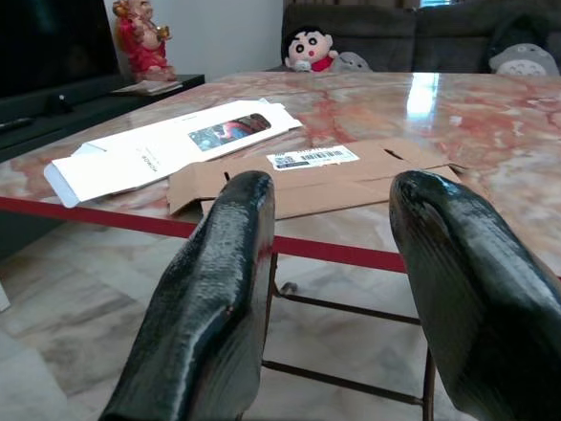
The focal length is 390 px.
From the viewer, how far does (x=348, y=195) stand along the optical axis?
14.46 inches

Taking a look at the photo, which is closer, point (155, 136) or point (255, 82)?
point (155, 136)

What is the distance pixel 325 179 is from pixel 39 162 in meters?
0.390

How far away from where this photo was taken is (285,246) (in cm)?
32.4

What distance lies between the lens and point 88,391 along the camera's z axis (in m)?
1.000

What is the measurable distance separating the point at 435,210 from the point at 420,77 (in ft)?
3.179

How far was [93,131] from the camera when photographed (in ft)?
2.093

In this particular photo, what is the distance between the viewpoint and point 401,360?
1060mm

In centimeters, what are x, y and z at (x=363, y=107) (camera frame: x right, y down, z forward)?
(15.1, -18.7, 69.5)

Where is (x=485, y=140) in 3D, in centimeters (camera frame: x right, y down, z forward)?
(27.8, -9.5, 51.7)

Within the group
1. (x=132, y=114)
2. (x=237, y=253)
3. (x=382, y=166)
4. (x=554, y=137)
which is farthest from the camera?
(x=132, y=114)

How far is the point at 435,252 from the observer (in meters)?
0.072

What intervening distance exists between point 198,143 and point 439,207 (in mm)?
446

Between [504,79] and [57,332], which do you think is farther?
[57,332]

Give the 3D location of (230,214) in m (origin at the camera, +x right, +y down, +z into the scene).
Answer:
(-0.009, 0.001, 0.071)

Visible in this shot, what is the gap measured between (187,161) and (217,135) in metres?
0.067

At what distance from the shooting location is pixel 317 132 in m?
0.571

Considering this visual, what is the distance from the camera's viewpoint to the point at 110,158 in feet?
1.381

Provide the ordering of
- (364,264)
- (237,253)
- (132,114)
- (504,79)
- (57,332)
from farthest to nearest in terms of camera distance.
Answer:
(57,332), (504,79), (132,114), (364,264), (237,253)

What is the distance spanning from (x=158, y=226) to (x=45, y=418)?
875 millimetres

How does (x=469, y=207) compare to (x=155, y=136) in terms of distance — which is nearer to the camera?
(x=469, y=207)

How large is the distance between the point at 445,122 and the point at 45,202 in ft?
1.812

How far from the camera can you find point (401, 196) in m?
0.088
